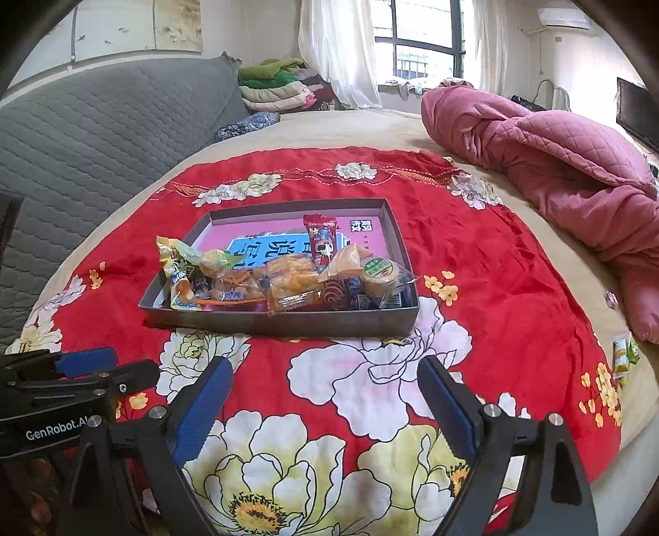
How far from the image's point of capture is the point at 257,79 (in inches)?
52.18

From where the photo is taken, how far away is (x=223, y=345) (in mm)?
224

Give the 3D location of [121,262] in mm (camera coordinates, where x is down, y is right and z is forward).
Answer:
(-44, -356, 330)

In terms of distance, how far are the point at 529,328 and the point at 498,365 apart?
0.234 ft

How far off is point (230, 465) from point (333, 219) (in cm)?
25.9

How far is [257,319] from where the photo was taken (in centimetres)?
21.9

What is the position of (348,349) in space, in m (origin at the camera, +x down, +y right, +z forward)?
(0.054, 0.019, 0.217)

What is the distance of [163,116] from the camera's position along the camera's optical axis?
70.6 cm

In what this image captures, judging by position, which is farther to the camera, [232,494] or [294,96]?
[294,96]

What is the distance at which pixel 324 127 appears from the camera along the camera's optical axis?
96.7 cm

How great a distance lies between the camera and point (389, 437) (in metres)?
0.153

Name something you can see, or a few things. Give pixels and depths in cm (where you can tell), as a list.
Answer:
- red stick packet (321, 243): 26.0 cm
- pink quilt (568, 173)
- round green-labelled cake (379, 273): 21.4 cm
- shallow grey box (288, 322): 22.0 cm
- grey padded headboard (82, 136)

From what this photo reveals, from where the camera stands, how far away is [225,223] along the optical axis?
39.8cm

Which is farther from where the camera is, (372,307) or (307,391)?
(372,307)

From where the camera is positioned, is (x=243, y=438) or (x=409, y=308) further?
(x=409, y=308)

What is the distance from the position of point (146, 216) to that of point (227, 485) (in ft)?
1.847

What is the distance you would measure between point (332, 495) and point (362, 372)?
4.08 inches

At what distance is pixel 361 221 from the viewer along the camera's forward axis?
0.369 m
